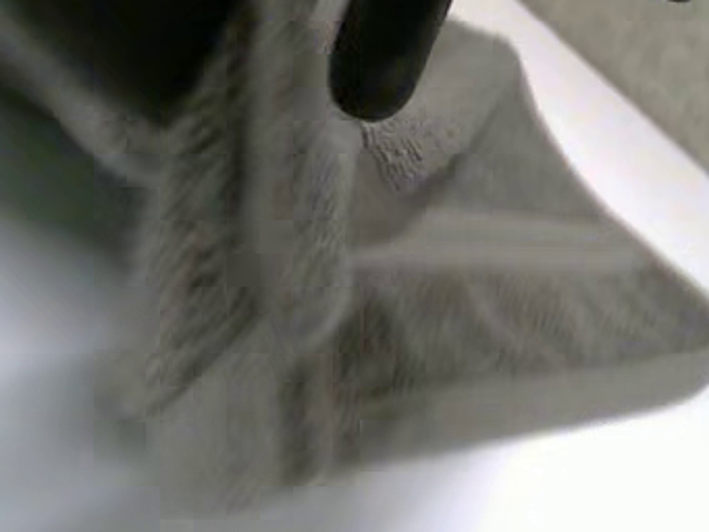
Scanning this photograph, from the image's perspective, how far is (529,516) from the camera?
1.069 ft

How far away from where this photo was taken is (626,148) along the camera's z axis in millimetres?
597

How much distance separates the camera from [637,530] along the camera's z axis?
0.349 m

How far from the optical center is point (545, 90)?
0.589m

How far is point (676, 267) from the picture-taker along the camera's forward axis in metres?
0.505

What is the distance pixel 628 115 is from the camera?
648 millimetres

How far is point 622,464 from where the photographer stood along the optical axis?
1.209 feet

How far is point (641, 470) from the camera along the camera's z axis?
0.372m
